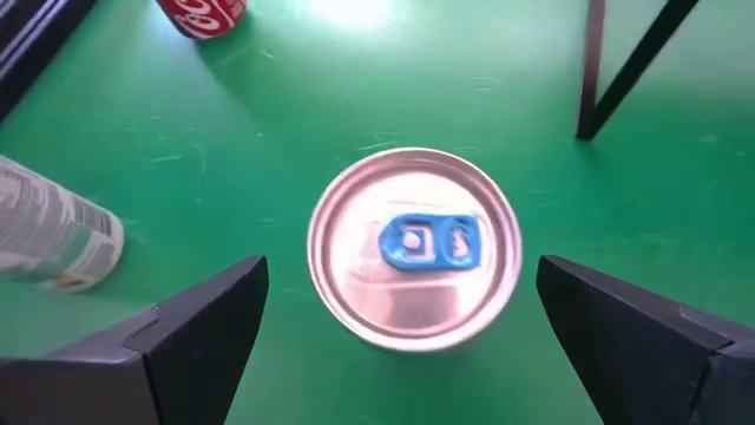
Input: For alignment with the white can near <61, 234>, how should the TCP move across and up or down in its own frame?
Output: The sideways and vertical offset from the gripper's axis to the white can near <61, 234> is 18.5 cm to the left and 2.9 cm down.
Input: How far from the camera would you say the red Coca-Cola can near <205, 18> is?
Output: I'd estimate 30.7 cm.
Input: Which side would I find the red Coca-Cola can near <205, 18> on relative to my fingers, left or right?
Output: Left, no doubt.
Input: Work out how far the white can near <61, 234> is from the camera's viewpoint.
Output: The white can near <61, 234> sits about 21.0 cm away.
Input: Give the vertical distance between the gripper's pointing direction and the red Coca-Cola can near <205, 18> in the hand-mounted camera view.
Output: Looks like 9.5 cm up.
